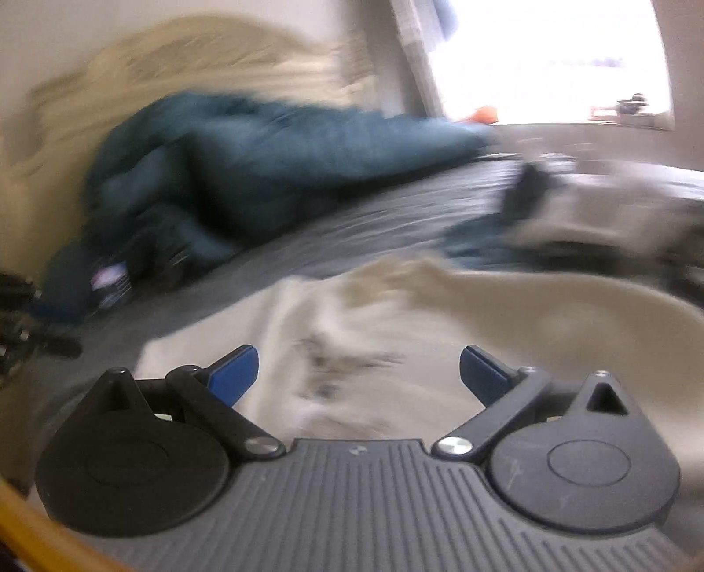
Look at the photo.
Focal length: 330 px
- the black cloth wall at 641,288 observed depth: Not in this picture
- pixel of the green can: Not visible
- point 509,307 depth estimate: 0.250 m
- point 489,150 z-depth: 1.260 m
- can see the pale headboard: True
